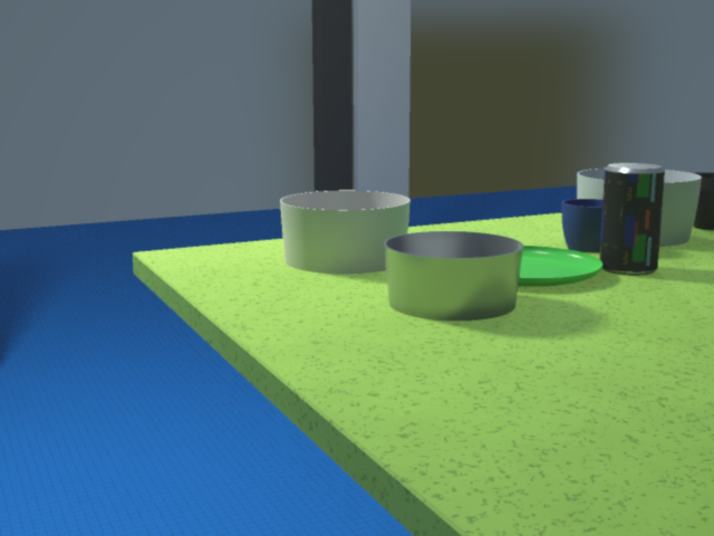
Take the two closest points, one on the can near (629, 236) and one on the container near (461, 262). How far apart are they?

0.164 m

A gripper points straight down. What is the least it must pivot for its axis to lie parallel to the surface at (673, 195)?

3°

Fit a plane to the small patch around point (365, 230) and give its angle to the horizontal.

87°

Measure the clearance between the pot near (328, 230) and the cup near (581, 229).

0.207 m

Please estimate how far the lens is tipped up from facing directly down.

77°

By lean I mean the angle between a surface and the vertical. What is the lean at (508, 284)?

6°

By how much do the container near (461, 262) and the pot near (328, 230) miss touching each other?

0.085 m

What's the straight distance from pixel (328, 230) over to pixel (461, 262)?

0.238 m

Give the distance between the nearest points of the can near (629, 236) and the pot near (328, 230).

0.225 m

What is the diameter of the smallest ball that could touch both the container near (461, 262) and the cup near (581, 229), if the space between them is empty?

0.232 m

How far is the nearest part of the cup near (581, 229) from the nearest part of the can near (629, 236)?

0.054 m

